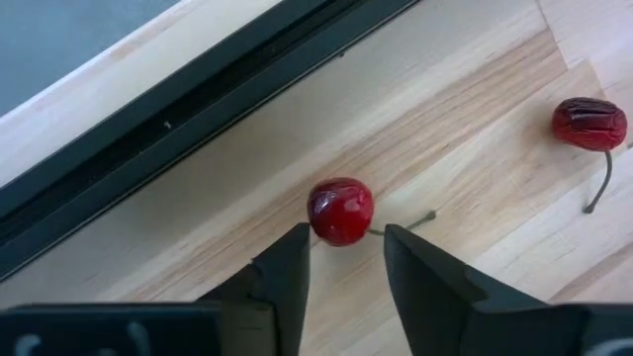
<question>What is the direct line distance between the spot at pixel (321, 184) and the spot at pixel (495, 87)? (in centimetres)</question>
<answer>7.8 cm</answer>
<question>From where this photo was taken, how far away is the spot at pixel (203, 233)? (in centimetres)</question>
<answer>11.8 cm</answer>
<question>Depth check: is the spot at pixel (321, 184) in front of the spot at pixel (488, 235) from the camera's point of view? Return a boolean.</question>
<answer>true</answer>
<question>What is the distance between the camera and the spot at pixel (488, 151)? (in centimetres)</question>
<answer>12.7 cm</answer>
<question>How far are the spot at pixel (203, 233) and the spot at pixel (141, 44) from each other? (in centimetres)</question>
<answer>6.9 cm</answer>
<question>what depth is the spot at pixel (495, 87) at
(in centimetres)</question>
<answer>12.3 cm</answer>
